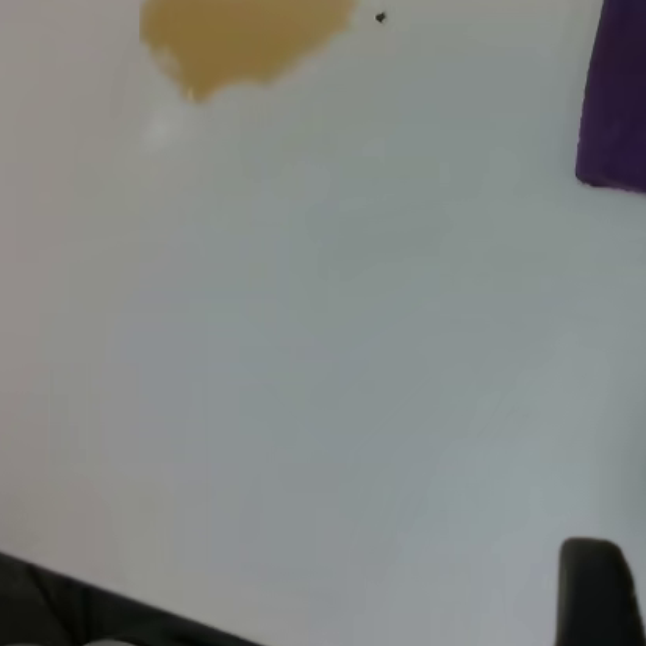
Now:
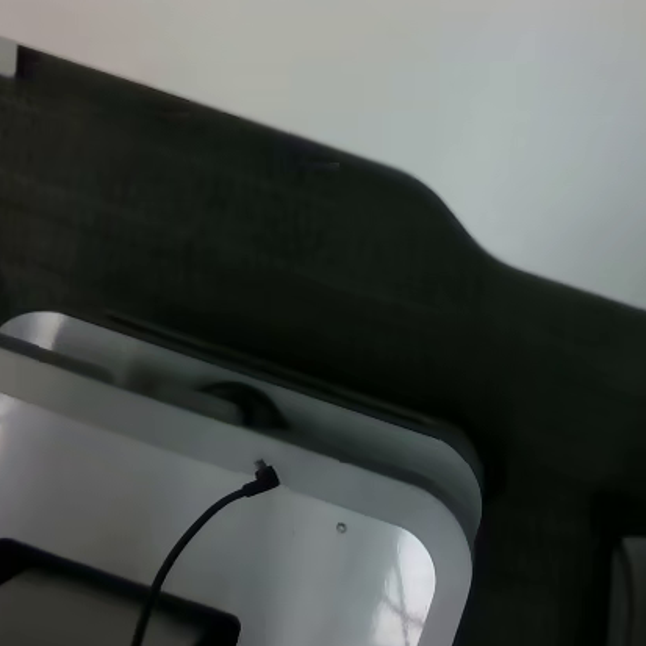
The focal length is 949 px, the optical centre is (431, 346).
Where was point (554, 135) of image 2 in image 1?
[525, 636]
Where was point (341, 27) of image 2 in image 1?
[284, 509]
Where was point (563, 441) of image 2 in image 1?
out of view
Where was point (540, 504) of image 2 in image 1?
out of view
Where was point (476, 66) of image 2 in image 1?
[431, 554]
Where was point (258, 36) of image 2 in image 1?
[197, 518]
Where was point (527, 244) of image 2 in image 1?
out of view
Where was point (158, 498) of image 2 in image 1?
out of view
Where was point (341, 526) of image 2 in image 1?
out of view
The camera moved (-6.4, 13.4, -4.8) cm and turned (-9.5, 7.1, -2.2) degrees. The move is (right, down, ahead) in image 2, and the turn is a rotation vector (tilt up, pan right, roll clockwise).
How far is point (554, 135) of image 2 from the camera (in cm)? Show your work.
Match in image 1: (525, 636)
Lens distortion: small
Corrected for the turn = (525, 636) rotated by (9.5, -7.1, 2.2) degrees = (398, 471)
Disparity in y = 471 - 135 = 336 px
Pixels from centre = 471 - 346 = 125 px
Depth = (focal length * move down - pixels from centre * move ahead) / disparity = (949 * 13.4 - 125 * (-4.8)) / 336 = (12716.6 - (-600)) / 336 = 13316.6 / 336 = 39.6 cm
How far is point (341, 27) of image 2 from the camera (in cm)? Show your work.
Match in image 1: (284, 509)
Lens distortion: small
Corrected for the turn = (284, 509) rotated by (9.5, -7.1, 2.2) degrees = (160, 344)
Disparity in y = 344 - 27 = 317 px
Pixels from centre = 344 - 346 = -2 px
Depth = (focal length * move down - pixels from centre * move ahead) / disparity = (949 * 13.4 - (-2) * (-4.8)) / 317 = (12716.6 - 9.6) / 317 = 12707 / 317 = 40.1 cm
